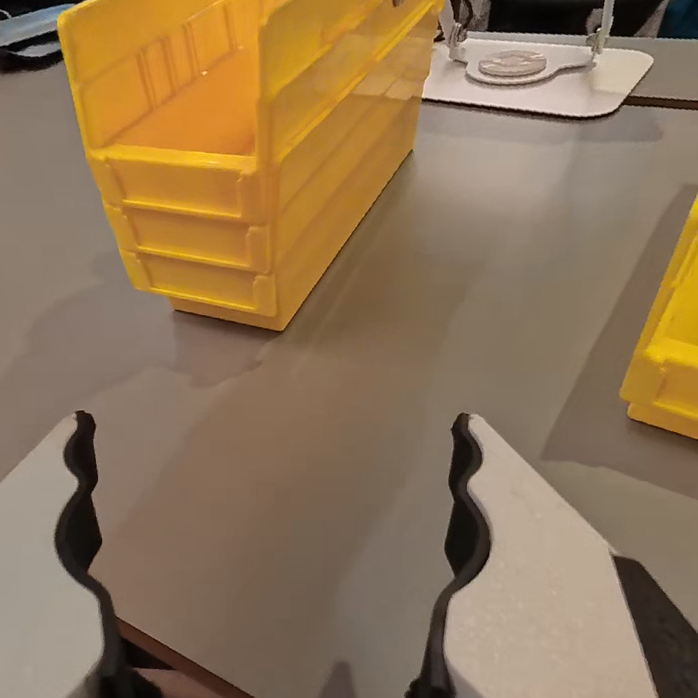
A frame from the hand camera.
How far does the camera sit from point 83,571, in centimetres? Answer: 8.9 cm
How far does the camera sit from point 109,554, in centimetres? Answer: 22.6 cm
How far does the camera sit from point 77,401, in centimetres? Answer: 30.4 cm
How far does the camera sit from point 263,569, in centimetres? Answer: 22.1 cm
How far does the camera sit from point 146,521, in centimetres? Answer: 24.0 cm
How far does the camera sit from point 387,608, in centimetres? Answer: 20.8 cm
